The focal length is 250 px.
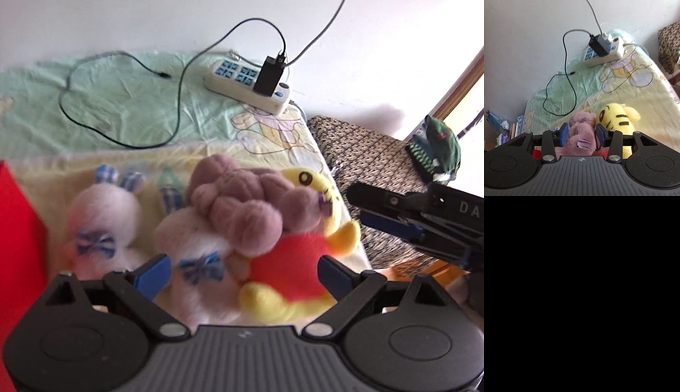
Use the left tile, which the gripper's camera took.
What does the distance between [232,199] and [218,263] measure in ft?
0.203

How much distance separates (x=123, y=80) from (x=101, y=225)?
1.091 ft

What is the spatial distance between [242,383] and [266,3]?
24.45 inches

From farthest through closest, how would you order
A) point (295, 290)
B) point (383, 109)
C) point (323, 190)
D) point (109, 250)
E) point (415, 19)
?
1. point (383, 109)
2. point (415, 19)
3. point (323, 190)
4. point (295, 290)
5. point (109, 250)

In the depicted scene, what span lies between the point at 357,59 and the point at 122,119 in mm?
676

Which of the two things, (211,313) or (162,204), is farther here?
(162,204)

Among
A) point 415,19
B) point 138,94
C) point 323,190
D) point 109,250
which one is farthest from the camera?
point 415,19

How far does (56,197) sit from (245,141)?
0.952 feet

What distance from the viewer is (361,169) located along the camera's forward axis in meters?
0.678

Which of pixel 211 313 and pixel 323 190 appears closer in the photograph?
pixel 211 313

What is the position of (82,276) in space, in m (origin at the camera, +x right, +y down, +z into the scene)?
(-0.148, 0.074, 0.187)

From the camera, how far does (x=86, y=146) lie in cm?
30.0

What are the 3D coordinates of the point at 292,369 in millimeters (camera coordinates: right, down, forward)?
(11, 39, 45)

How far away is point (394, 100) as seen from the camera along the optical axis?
80.4 centimetres

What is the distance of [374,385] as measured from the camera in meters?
0.036

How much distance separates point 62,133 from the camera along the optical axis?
11.69 inches

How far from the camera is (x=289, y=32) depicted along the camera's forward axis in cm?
51.7

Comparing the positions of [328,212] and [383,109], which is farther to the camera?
[383,109]

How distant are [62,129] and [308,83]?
65.0cm

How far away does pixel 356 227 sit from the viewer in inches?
9.11

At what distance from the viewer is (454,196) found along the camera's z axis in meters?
0.094

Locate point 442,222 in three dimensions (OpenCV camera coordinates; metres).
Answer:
(0.105, 0.014, 0.098)

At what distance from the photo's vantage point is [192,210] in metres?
0.227
